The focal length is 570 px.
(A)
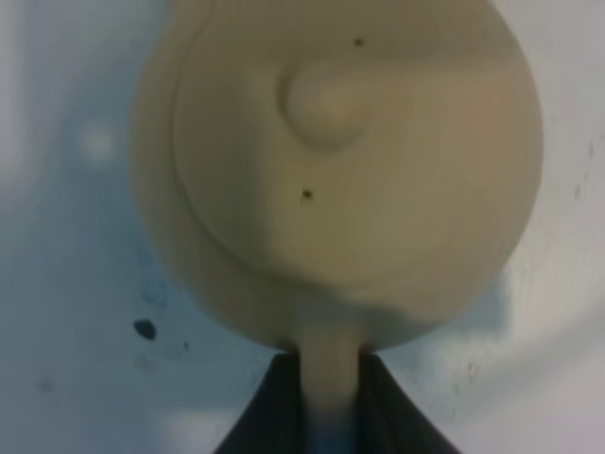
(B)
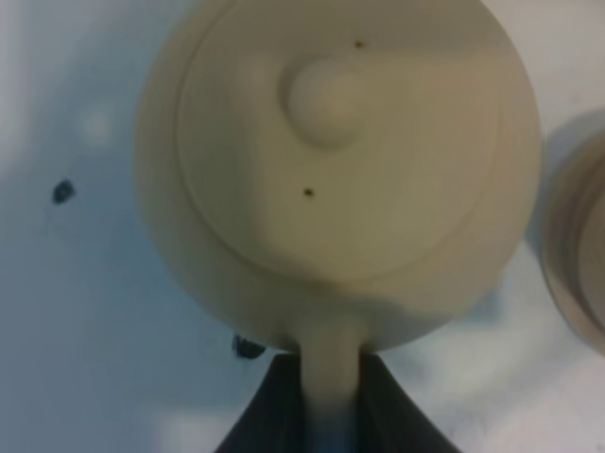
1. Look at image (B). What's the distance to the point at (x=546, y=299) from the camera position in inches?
7.3
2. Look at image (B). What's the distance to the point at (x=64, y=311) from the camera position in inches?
7.3
